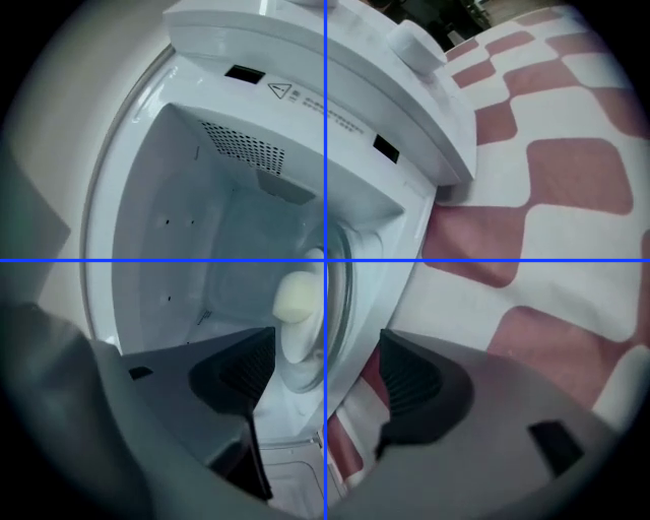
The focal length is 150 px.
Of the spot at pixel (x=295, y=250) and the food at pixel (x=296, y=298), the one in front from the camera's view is the food at pixel (x=296, y=298).
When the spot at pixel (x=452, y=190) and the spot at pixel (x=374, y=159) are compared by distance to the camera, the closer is the spot at pixel (x=374, y=159).
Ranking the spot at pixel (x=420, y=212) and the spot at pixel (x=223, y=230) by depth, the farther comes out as the spot at pixel (x=223, y=230).
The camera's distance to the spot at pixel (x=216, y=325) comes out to 26.7 centimeters.
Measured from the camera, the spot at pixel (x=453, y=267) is 10.3 centimeters away.
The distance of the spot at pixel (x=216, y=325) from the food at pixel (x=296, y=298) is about 23.9 centimeters.
